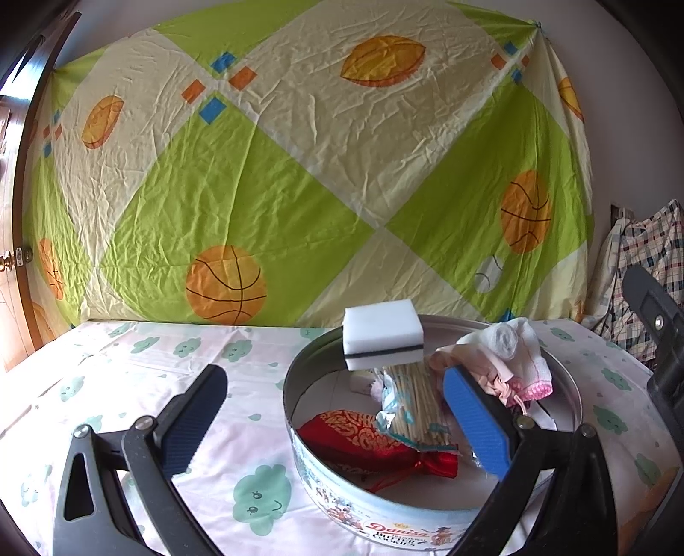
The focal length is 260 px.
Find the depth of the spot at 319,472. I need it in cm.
11.7 centimeters
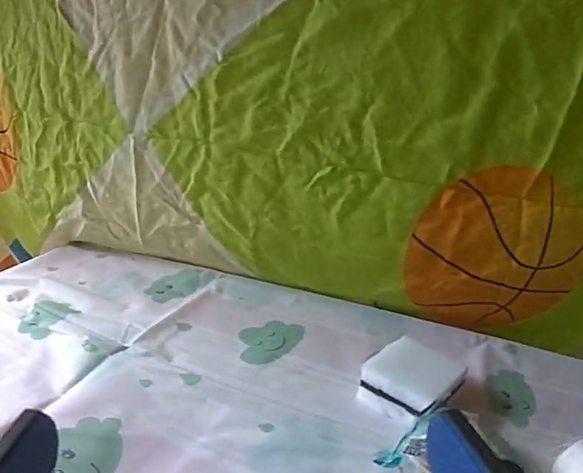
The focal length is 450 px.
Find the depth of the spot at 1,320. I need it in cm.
30.6 centimeters
